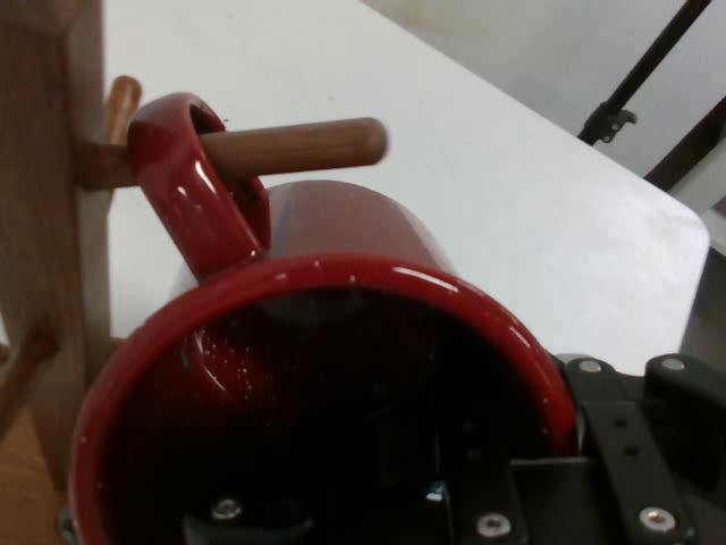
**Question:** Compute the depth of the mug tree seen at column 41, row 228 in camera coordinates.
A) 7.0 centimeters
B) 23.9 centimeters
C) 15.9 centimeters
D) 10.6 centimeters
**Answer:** C) 15.9 centimeters

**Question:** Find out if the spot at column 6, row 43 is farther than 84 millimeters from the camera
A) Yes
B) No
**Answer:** A) Yes

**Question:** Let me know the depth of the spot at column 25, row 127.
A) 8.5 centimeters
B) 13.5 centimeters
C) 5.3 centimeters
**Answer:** B) 13.5 centimeters

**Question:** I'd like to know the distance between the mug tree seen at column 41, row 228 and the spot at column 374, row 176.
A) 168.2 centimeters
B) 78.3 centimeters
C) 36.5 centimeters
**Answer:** C) 36.5 centimeters

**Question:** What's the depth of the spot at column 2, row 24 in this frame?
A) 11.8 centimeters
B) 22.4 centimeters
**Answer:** A) 11.8 centimeters

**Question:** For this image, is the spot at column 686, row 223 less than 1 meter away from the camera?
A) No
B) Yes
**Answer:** B) Yes

